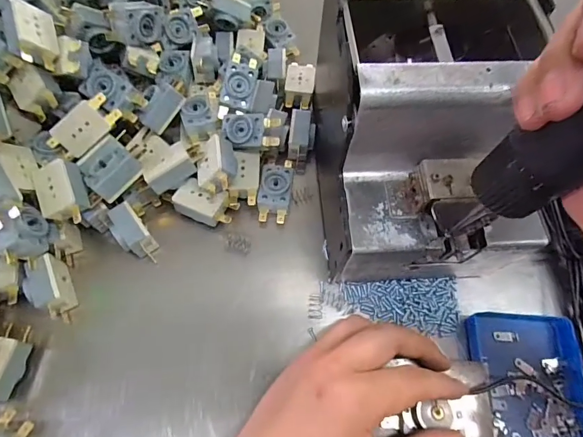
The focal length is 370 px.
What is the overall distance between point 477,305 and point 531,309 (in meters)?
0.04

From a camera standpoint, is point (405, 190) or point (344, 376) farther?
point (405, 190)

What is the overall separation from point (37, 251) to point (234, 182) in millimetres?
147

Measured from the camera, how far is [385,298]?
0.919 ft

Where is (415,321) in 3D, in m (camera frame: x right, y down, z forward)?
(0.093, 0.077, 0.274)

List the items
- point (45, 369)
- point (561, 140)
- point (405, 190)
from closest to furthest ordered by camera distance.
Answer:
point (561, 140) < point (405, 190) < point (45, 369)

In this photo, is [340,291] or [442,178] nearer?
[442,178]

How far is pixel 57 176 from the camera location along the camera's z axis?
0.26 meters

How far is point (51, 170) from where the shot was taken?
26.3cm

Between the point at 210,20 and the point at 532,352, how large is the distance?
396 mm

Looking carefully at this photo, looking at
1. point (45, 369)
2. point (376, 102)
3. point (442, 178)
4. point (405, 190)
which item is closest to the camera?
point (376, 102)

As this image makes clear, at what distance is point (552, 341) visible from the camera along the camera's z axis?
0.27 metres

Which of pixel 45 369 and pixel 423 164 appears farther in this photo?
pixel 45 369

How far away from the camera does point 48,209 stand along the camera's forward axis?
26.3 cm

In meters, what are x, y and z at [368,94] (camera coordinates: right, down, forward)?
(0.038, -0.061, 0.181)

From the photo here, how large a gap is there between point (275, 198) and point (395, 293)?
12.0 centimetres

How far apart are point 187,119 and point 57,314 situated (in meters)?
0.17

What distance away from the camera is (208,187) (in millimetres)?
280

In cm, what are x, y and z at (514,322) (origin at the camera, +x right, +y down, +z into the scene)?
(16.6, 7.7, 27.4)

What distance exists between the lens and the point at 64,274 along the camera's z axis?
0.27 metres

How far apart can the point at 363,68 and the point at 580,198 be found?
0.11 meters

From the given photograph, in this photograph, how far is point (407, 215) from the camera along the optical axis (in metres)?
0.22

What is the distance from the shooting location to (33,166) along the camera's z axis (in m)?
0.28
